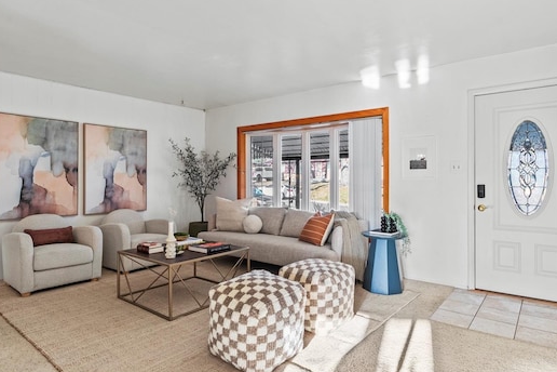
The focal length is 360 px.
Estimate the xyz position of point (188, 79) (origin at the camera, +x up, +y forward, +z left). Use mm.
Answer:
(1366, 4685, 1153)

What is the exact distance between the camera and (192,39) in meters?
3.36

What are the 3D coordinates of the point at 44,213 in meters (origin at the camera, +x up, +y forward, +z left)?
(-0.34, 4.65, 2.92)

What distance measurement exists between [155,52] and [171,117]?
2.49 metres

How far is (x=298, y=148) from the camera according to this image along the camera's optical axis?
569 cm

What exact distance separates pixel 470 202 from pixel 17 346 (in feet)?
13.8

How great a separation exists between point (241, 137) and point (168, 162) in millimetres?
1267

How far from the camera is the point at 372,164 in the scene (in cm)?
478

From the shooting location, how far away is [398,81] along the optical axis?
4.34 m

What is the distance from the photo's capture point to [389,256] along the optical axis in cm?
381

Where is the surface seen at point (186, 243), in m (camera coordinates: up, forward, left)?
(-0.60, 3.85, 0.96)

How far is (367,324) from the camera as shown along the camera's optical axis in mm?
2981

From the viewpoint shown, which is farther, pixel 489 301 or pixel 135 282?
pixel 135 282

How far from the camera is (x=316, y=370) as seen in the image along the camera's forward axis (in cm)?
228

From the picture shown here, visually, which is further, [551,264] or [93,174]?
[93,174]

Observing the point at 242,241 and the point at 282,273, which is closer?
the point at 282,273

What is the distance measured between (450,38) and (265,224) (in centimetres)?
314

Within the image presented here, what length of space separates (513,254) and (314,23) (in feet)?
9.82

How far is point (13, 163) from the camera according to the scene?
4390 mm

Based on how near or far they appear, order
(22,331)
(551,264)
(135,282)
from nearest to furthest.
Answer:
(22,331) < (551,264) < (135,282)

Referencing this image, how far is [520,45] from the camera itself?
3438mm

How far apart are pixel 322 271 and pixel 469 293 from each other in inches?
72.6

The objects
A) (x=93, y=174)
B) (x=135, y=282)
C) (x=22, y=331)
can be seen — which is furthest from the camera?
(x=93, y=174)
